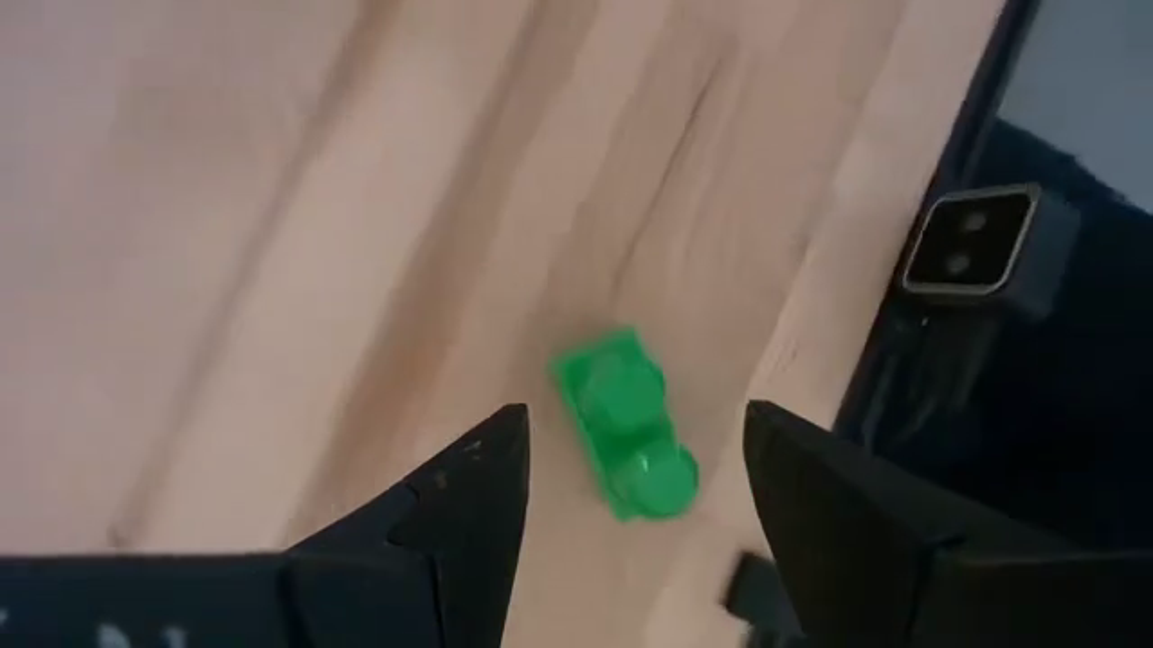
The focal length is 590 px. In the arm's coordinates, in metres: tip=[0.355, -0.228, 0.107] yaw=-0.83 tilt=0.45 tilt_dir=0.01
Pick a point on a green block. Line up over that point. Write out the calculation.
Green block: at (609, 378)
Going straight down, the gripper lands at: (519, 376)
Error right in the picture ~ 0.022 m
Error up in the picture ~ 0.002 m
Picture right, in the arm's axes = (cos(yaw), sin(yaw)) = (cos(-0.83), sin(-0.83)) = (0.675, -0.738)
Picture up, in the arm's axes = (-sin(yaw), cos(yaw)) = (0.738, 0.675)
Move = error right * picture right + error up * picture up = 0.022 * (0.675, -0.738) + 0.002 * (0.738, 0.675) = (0.016, -0.015) m
Goal = tip + move = (0.355, -0.228) + (0.016, -0.015) = (0.371, -0.243) m
Length of the move = sqrt(0.016**2 + (-0.015)**2) = 0.022 m
Lined up before moving (within 0.02 m)? 0.022 >= 0.02, so no
